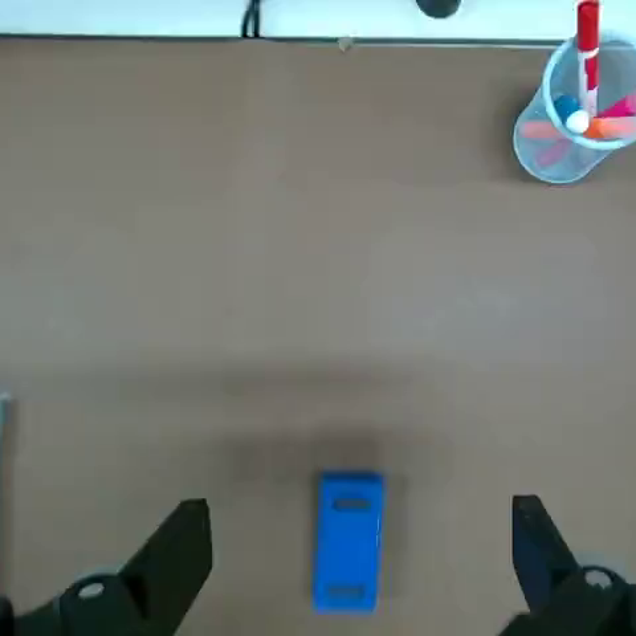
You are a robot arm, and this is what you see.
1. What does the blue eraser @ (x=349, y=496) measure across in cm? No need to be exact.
approximately 5 cm
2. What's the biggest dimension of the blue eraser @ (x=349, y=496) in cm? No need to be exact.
approximately 11 cm
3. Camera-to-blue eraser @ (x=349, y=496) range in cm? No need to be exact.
approximately 42 cm
